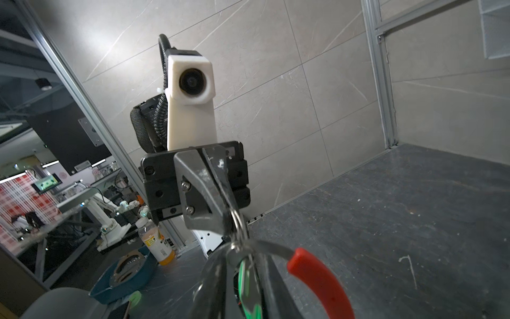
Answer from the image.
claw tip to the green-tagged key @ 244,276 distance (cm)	2.3
